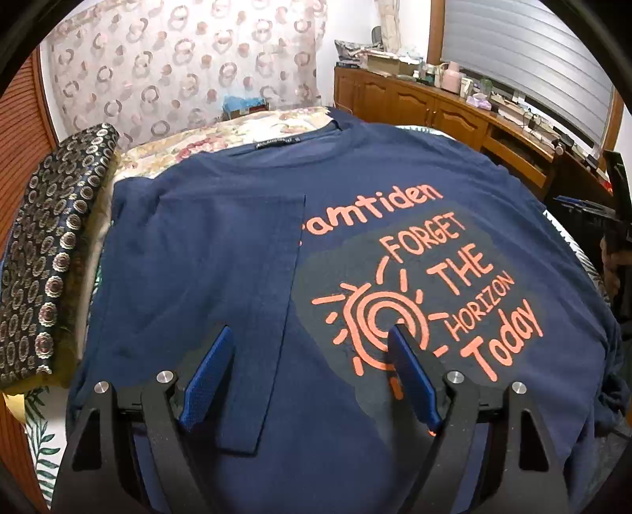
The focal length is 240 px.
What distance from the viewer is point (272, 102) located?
1.621m

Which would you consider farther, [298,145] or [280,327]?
[298,145]

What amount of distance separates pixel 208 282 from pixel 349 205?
0.124 metres

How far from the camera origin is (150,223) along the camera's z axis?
0.553ft

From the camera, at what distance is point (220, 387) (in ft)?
0.334

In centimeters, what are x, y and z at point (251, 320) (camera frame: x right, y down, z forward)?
(-3.2, 2.9, 12.7)

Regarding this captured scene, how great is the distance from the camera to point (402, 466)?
7.8 centimetres

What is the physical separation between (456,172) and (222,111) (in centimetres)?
185.5

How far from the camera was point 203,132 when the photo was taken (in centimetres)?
96.7

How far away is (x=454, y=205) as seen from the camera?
20.6cm

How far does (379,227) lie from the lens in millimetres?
178

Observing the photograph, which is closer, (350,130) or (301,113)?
(350,130)

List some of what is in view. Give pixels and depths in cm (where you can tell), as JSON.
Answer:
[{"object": "dark patterned cushion", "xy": [47, 253]}, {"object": "navy T-shirt", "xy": [221, 245], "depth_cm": 16.0}]

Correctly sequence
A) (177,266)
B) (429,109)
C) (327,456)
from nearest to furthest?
(327,456), (177,266), (429,109)

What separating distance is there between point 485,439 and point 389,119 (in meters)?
1.802

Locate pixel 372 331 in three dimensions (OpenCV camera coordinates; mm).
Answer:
(33, 35, 125)

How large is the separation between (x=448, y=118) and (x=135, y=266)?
1510 millimetres

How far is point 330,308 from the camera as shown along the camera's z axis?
0.441ft
